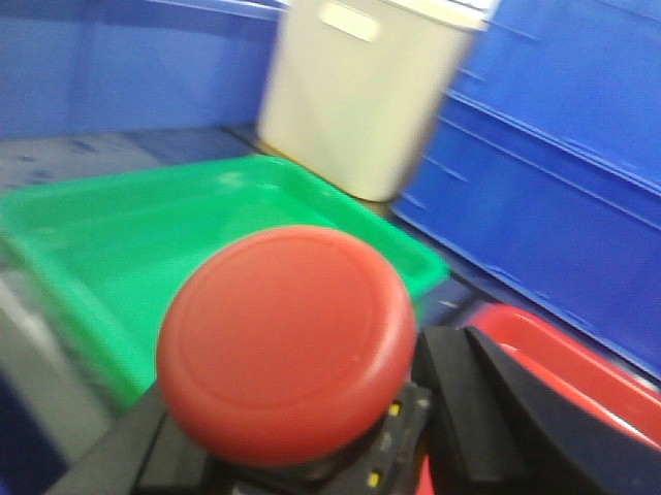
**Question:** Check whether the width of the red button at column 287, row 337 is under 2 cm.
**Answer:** no

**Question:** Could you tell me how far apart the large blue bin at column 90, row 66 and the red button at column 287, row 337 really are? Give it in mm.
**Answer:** 545 mm

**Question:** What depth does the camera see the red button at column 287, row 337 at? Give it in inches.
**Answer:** 3.0 in

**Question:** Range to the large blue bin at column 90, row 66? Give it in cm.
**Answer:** 52.7 cm

